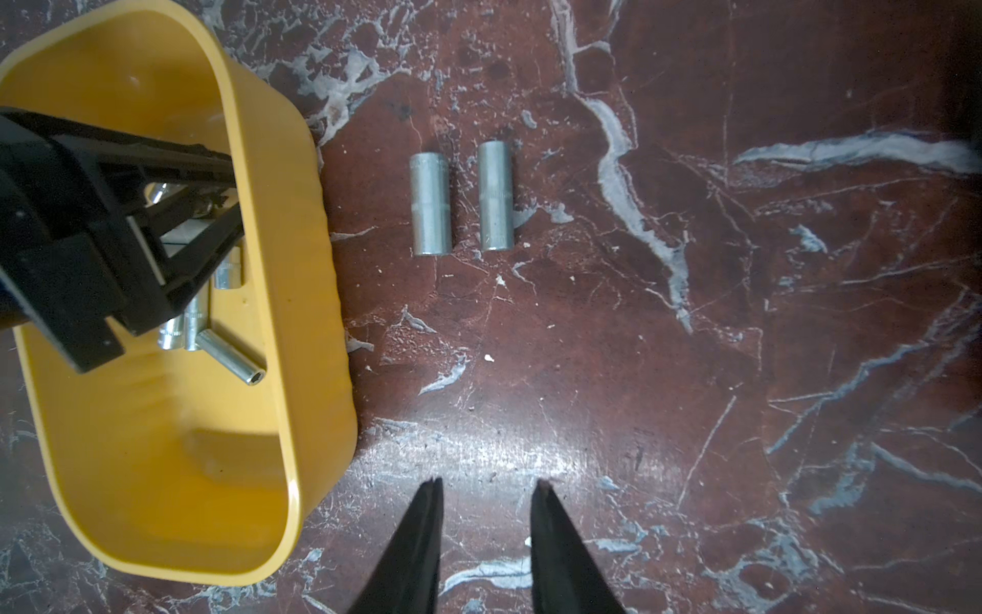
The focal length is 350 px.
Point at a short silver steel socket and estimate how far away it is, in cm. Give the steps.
Location: (213, 344)
Opposite edges: (198, 332), (260, 380)
Size in the image = sqrt((260 - 198)**2 + (380 - 332)**2) = 78 px
Physical size ~ 5.0 cm
Depth = focal length * physical size / size in the image = 350 * 5.0 / 78 = 22.4 cm
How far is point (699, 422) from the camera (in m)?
0.169
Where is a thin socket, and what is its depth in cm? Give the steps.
Location: (427, 165)
Opposite edges: (411, 204), (449, 202)
Size in the image = sqrt((449 - 411)**2 + (204 - 202)**2) = 38 px
Physical size ~ 1.9 cm
Depth = focal length * physical size / size in the image = 350 * 1.9 / 38 = 17.5 cm
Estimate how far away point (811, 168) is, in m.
0.148
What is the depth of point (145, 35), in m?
0.154
